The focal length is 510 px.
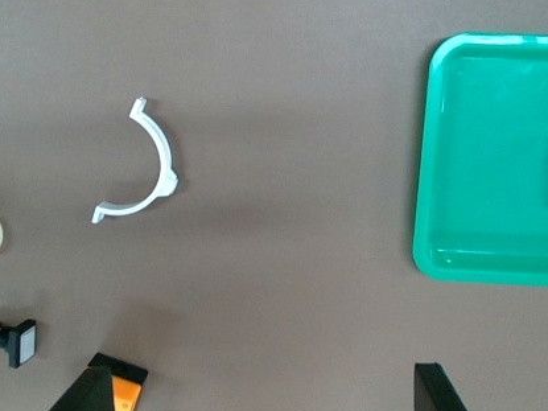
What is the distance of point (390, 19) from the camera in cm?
51.6

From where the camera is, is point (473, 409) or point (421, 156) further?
point (473, 409)

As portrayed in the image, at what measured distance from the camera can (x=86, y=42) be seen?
21.85 inches

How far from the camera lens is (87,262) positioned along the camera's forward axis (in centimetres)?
62.9

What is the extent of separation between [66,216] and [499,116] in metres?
0.504

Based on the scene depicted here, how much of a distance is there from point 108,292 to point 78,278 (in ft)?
0.133

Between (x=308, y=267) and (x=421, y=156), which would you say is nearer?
(x=421, y=156)

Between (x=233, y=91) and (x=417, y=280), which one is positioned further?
(x=417, y=280)

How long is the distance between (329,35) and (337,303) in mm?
307

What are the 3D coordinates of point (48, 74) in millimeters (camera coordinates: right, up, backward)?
(-249, 145, -569)

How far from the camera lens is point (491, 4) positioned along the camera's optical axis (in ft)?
1.647

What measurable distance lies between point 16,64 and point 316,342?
0.471 m

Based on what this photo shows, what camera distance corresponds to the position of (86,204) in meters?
0.608

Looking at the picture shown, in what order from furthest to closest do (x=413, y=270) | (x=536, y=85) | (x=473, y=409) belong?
1. (x=473, y=409)
2. (x=413, y=270)
3. (x=536, y=85)

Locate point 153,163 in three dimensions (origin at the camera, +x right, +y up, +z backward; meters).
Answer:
(-0.136, 0.048, -0.585)

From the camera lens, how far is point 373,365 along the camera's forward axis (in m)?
0.630

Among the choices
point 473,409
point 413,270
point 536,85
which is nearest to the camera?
point 536,85

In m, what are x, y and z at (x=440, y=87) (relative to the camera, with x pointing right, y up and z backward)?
(0.168, 0.119, -0.504)

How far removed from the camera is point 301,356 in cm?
63.6

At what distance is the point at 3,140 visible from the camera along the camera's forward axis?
0.596 m

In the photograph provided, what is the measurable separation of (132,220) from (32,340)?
0.208 meters

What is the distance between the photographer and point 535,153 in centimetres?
53.8

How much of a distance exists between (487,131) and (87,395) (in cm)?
50.5
